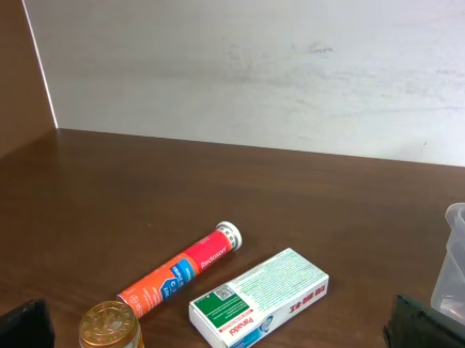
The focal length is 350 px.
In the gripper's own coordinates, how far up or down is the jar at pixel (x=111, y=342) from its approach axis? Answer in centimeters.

down: 11.7 centimeters

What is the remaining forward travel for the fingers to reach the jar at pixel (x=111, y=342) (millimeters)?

91 millimeters

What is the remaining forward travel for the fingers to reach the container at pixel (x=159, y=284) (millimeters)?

170 millimeters

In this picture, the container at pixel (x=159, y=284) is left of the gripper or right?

left

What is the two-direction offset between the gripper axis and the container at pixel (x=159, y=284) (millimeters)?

left: 56 millimeters / down: 137 millimeters

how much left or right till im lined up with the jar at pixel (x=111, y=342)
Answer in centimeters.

left: 7.3 centimeters

